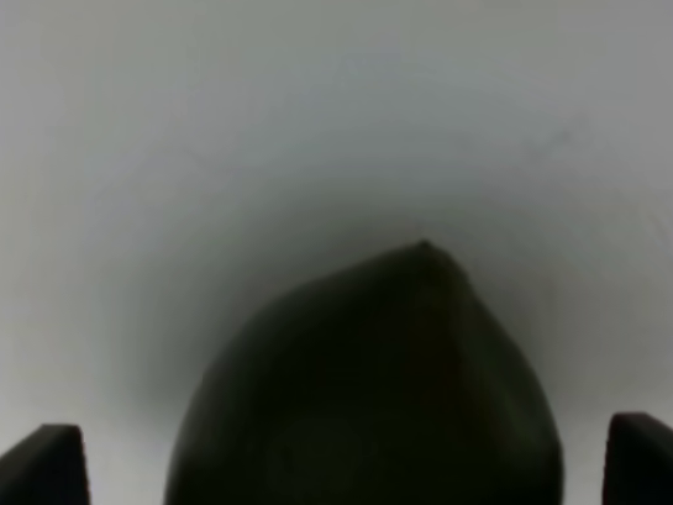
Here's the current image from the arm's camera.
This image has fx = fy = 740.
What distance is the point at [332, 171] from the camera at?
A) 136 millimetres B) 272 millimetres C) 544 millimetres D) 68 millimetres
A)
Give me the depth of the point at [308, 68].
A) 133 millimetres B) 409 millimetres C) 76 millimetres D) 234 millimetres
A)
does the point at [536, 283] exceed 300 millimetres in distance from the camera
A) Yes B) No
B)
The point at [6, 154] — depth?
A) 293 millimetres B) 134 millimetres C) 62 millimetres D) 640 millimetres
B)
